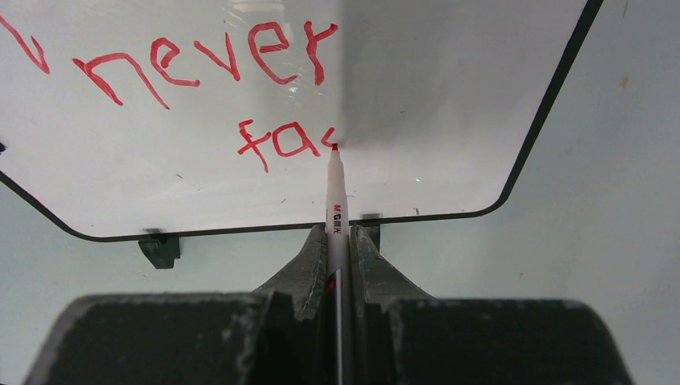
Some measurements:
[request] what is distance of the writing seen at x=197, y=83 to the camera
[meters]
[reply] 0.157 m.
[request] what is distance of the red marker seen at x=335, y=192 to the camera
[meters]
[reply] 0.154 m.
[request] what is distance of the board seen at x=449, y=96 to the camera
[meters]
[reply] 0.166 m.
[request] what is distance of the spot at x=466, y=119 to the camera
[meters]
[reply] 0.178 m.
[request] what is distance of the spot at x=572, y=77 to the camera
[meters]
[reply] 0.249 m.
